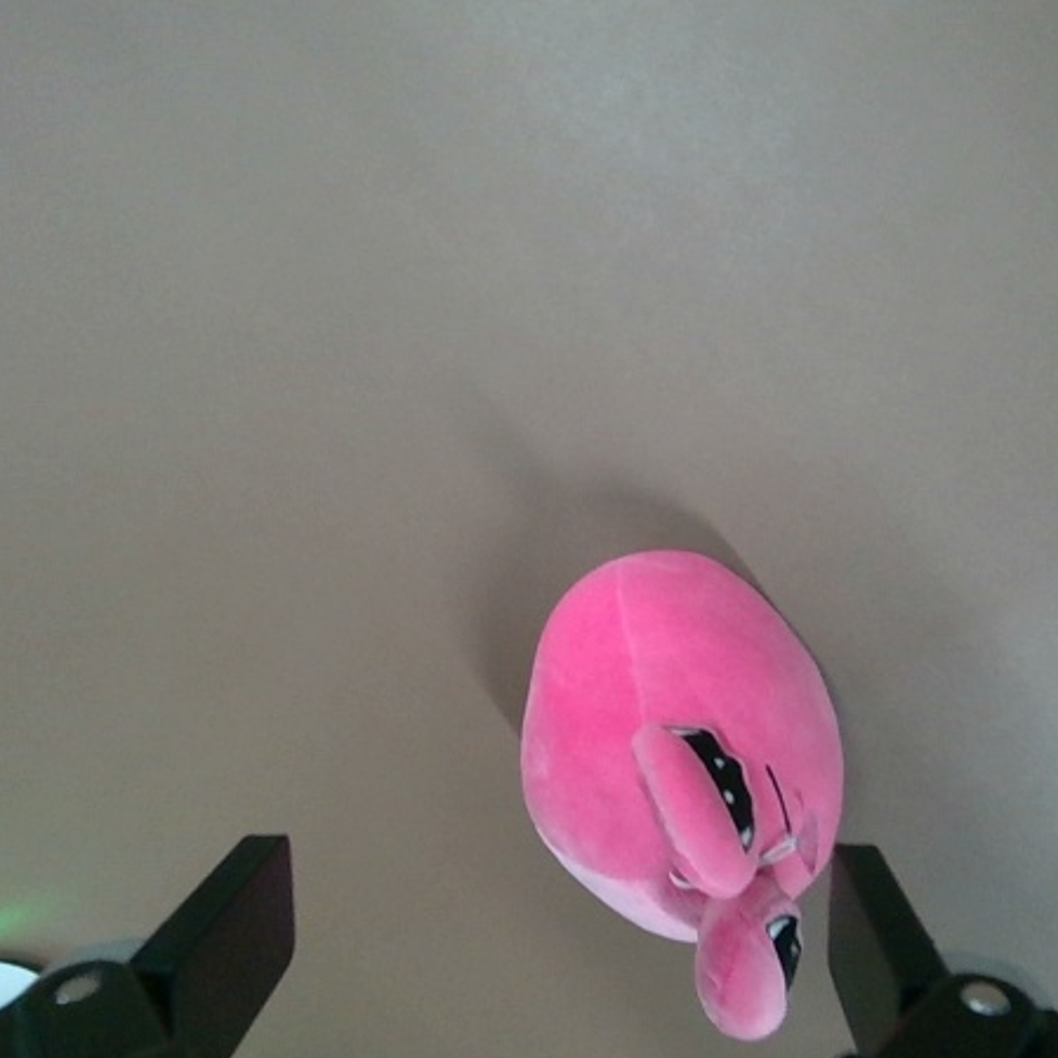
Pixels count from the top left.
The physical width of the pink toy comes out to 162 millimetres.
